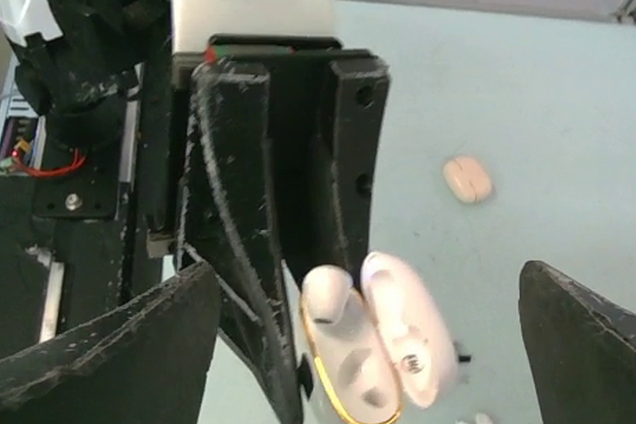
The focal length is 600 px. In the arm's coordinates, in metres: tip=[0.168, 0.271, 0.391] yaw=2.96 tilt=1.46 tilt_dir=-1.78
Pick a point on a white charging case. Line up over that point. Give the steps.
White charging case: at (374, 338)
Spot straight below the gripper: (337, 335)
Offset right in the image ~ 0.012 m
Offset up in the image ~ 0.000 m
Image right, in the arm's axes = (cos(yaw), sin(yaw)) = (cos(2.96), sin(2.96)) = (-0.984, 0.181)
Image up, in the arm's axes = (-sin(yaw), cos(yaw)) = (-0.181, -0.984)
Move = offset right * image right + offset up * image up = 0.012 * (-0.984, 0.181) + 0.000 * (-0.181, -0.984) = (-0.012, 0.002) m
Goal = tip + move = (0.168, 0.271) + (-0.012, 0.002) = (0.156, 0.273) m
Length of the move = sqrt((-0.012)**2 + 0.002**2) = 0.012 m
Lined up before the move (within 0.02 m)? 0.012 < 0.02, so yes
